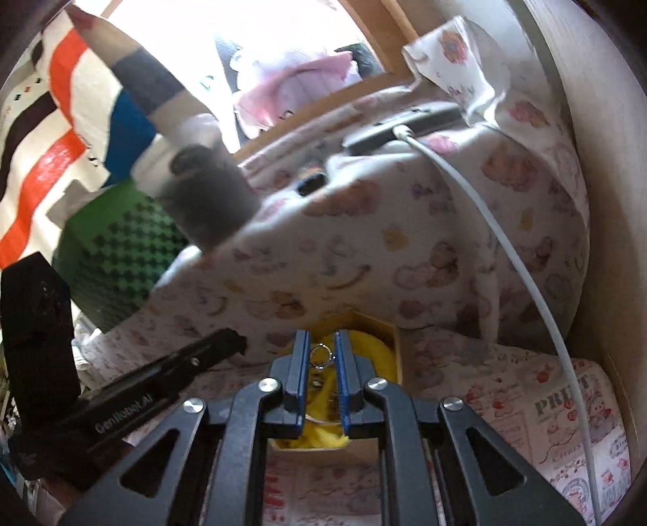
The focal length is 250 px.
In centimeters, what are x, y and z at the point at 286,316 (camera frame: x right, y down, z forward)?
(-3.1, 3.8, 21.3)

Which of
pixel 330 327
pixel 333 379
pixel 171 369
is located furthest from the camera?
pixel 330 327

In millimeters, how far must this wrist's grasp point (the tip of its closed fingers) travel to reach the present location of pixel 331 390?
67

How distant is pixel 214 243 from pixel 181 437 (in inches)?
6.69

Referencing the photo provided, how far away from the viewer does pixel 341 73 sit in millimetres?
265

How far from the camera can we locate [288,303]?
0.20m

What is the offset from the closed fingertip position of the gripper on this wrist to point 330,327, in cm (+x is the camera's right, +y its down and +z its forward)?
(0.7, 1.1, 8.4)

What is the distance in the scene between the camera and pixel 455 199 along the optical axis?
125 mm

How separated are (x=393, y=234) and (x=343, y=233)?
3.2 cm

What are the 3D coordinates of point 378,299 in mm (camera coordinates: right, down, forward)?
(43, 20, 185)

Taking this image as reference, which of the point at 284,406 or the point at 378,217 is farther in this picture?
the point at 378,217

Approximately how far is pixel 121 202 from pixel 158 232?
0.07m

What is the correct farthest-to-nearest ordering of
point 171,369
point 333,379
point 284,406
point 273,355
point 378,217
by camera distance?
point 273,355, point 333,379, point 378,217, point 171,369, point 284,406

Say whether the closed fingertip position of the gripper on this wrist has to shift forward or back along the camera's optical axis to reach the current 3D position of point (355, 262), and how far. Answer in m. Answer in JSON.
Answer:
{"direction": "forward", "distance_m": 0.033}

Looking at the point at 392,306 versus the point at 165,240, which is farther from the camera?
the point at 165,240

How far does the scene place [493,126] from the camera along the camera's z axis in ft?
0.33

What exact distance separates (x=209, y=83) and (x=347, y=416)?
0.76m

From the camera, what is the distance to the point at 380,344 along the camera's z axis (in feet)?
0.56

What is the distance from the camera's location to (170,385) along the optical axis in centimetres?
9.1

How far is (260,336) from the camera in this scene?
0.772 ft

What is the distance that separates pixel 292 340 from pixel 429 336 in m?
0.13

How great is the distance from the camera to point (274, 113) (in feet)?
0.95

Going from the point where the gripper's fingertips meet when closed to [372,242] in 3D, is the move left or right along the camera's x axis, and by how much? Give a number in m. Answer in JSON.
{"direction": "right", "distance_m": 0.031}

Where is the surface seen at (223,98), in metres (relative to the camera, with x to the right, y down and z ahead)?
(-0.261, -0.462, 0.496)

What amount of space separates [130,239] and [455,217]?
31.0cm

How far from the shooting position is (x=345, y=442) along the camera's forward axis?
0.370ft

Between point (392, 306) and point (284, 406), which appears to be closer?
point (284, 406)
